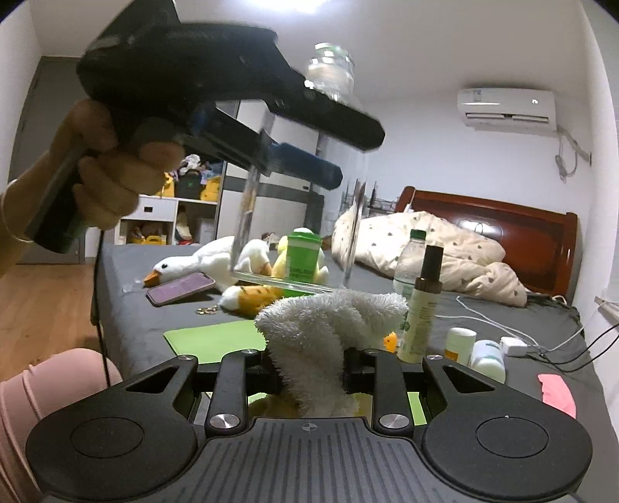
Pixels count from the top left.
(1) Along the viewing direction, how far away is the green mat @ (216, 339)? A rough figure will do.
Solution: Around 43 cm.
(2) Along the viewing direction, how far away is the phone @ (179, 289)? A rough figure will do.
Solution: Around 57 cm.
(3) Along the viewing direction, how far away is the spot at pixel (422, 117)? A rough figure will do.
Solution: Around 220 cm.
(4) Along the viewing direction, how far away is the spot at pixel (288, 101)? A rough figure will do.
Solution: Around 10 cm.
(5) Along the viewing direction, how far away is the white fluffy cloth @ (329, 325)? A rough figure will do.
Solution: Around 10 cm.
